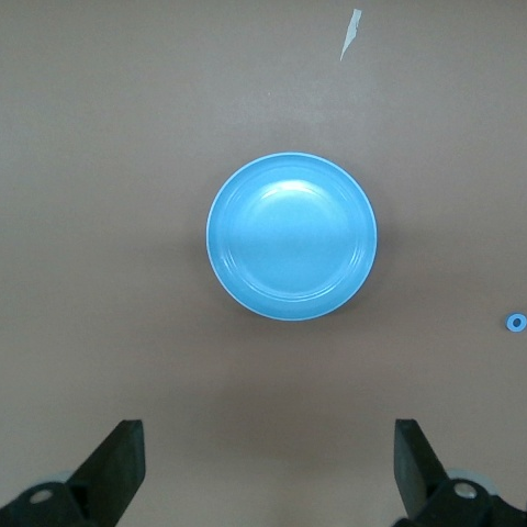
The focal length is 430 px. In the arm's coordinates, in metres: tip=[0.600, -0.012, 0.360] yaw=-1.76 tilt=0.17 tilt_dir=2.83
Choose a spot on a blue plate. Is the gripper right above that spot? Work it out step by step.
Blue plate: at (291, 236)
Going straight down, the gripper lands at: (294, 242)
Error right in the picture: about -0.003 m
Error up in the picture: about 0.006 m
Picture right, in the arm's axes = (cos(yaw), sin(yaw)) = (cos(-1.76), sin(-1.76)) = (-0.188, -0.982)
Picture up, in the arm's axes = (-sin(yaw), cos(yaw)) = (0.982, -0.188)
Move = error right * picture right + error up * picture up = -0.003 * (-0.188, -0.982) + 0.006 * (0.982, -0.188) = (0.006, 0.002) m
Goal = tip + move = (0.600, -0.012) + (0.006, 0.002) = (0.606, -0.010) m
Distance to move = sqrt(0.006^2 + 0.002^2) = 0.006 m
Lined up (within 0.02 m)? 0.006 < 0.02, so yes
